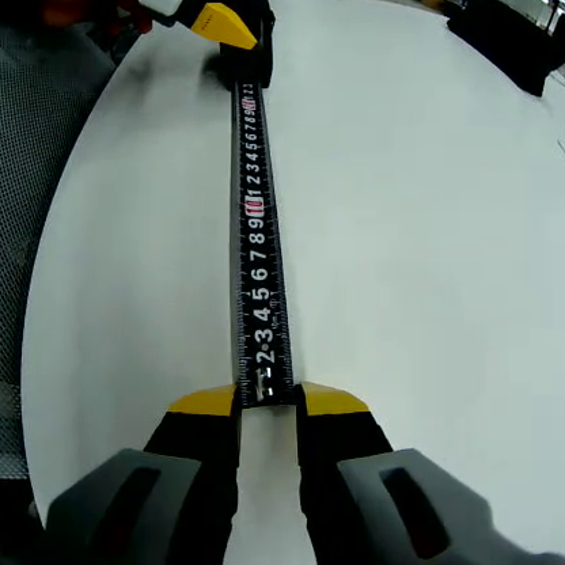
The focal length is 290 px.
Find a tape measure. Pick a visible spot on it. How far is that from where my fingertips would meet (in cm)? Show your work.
Where the fingertips would meet: at (267, 381), depth ≈ 12.5 cm
Tape measure: at (265, 371), depth ≈ 11.7 cm
Ahead = object depth − fingertip depth = 11.7 − 12.5 = -0.8 cm
Right of the fingertips ≈ -0.1 cm
Down from the fingertips ≈ -0.9 cm
Straight-line distance = √(ahead² + right² + down²) = √((-0.8)² + (-0.1)² + (-0.9)²) = 1.2 cm
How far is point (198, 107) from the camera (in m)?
0.220
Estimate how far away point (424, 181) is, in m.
0.178
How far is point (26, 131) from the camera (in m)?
0.185
